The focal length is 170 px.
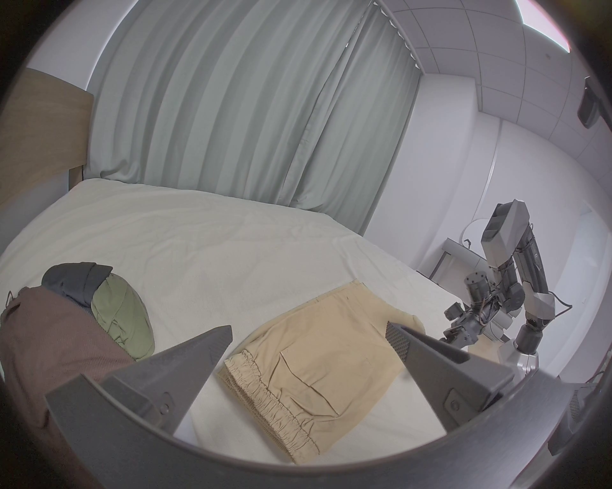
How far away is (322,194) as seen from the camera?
5.091ft

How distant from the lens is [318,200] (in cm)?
155.4

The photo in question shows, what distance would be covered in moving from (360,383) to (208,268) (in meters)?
0.387

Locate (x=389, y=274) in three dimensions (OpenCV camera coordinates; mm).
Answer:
(416, 145, 760)

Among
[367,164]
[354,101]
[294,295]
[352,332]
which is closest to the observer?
[352,332]

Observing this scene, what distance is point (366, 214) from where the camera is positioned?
6.829 feet

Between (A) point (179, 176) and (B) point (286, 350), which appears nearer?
(B) point (286, 350)

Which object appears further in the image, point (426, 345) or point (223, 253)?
point (223, 253)

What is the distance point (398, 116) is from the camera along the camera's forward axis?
5.022 feet

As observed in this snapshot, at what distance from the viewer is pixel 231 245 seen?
49.4 centimetres

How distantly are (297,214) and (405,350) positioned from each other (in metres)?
1.224

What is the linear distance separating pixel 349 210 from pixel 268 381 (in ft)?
6.208

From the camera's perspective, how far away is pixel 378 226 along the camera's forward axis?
2.139m

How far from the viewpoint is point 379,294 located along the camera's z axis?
0.532 m

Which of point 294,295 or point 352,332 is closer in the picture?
point 352,332

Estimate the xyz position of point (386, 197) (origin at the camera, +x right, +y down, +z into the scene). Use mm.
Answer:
(1069, -630, 2020)

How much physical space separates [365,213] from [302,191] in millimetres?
1028

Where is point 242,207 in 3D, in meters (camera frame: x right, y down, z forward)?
(-0.373, -0.221, 0.924)

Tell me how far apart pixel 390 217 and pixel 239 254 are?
2.102 metres

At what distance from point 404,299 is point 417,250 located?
1.822 m

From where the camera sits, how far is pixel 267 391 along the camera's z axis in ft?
0.505

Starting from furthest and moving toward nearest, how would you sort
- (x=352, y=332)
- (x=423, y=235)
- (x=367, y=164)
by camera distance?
1. (x=423, y=235)
2. (x=367, y=164)
3. (x=352, y=332)

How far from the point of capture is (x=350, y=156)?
148.4 cm
